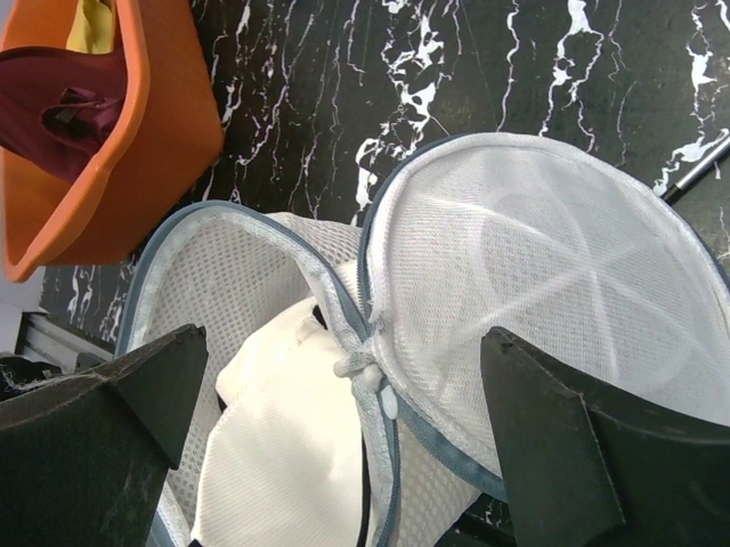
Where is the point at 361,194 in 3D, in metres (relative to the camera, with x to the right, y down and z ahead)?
(-0.003, -0.055, 0.348)

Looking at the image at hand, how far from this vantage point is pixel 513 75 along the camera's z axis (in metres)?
0.287

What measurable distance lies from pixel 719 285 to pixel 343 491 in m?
0.192

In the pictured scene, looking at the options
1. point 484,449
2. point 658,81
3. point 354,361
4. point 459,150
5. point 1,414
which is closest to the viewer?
point 1,414

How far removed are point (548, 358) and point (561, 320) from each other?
0.061 m

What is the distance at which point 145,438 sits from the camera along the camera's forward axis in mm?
107

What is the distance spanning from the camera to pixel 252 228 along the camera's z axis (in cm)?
19.9

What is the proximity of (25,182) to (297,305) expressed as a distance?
1.395 ft

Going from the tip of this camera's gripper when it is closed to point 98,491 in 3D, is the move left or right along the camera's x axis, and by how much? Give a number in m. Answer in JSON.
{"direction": "left", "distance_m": 0.041}

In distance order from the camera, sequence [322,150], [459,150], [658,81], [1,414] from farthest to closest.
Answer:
1. [322,150]
2. [658,81]
3. [459,150]
4. [1,414]

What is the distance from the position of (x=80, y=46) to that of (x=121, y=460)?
58.1 cm

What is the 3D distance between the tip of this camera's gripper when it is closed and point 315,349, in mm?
138

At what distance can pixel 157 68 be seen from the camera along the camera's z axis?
0.386m

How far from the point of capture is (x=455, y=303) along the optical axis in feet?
0.546

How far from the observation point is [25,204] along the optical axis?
1.717ft

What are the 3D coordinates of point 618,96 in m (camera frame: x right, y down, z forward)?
(0.128, -0.090, 0.249)

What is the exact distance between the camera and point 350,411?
26.8cm

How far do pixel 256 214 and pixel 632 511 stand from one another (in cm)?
16.2

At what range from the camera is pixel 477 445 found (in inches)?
5.81

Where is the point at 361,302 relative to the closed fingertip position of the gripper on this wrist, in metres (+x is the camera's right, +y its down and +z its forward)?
(0.006, -0.009, 0.022)

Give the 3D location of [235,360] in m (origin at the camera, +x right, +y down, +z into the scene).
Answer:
(-0.076, 0.051, 0.290)

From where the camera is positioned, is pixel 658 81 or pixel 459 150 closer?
pixel 459 150

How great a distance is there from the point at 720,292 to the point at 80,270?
26.20 inches

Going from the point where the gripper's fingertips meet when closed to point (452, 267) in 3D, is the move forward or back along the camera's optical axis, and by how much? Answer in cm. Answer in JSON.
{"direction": "forward", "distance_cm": 2.3}

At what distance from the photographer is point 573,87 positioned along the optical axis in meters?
0.264

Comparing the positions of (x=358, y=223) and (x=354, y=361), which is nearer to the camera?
(x=354, y=361)

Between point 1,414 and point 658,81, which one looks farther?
point 658,81
